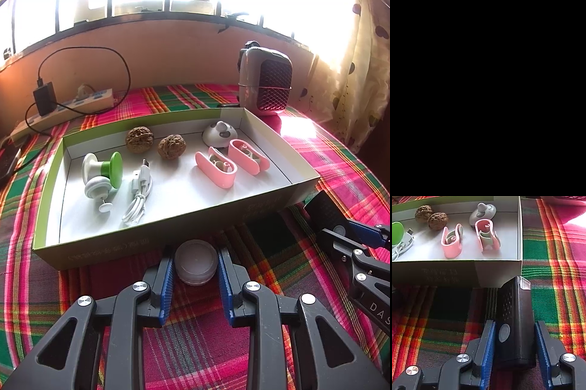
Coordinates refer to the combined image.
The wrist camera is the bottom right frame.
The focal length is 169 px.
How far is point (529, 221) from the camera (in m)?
0.230
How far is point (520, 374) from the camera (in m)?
0.107
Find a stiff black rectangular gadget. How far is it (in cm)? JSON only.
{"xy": [514, 319], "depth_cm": 10.6}
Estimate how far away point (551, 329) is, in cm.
12.9
